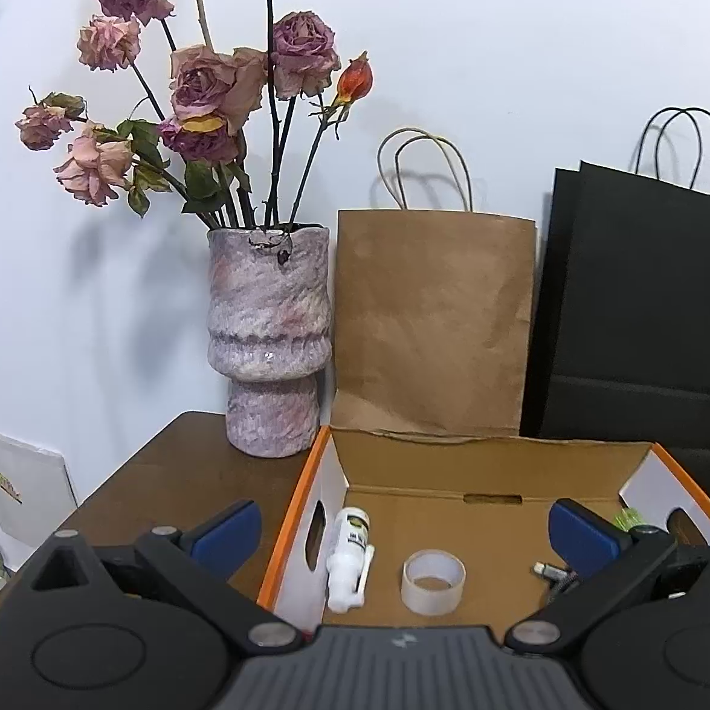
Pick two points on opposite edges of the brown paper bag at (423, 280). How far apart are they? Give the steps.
Real span: about 20.5 cm
Edge pixels: (335, 276), (532, 286)
Span in pixels = sqrt((532 - 335)^2 + (286 - 276)^2) = 197 px
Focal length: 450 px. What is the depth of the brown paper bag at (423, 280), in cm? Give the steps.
Depth = focal length * real span / span in pixels = 450 * 20.5 / 197 = 46.8 cm
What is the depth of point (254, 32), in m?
0.393
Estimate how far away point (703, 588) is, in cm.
6.3
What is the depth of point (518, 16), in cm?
36.6
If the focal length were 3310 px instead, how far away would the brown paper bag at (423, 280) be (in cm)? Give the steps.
Depth = focal length * real span / span in pixels = 3310 * 20.5 / 197 = 344.4 cm
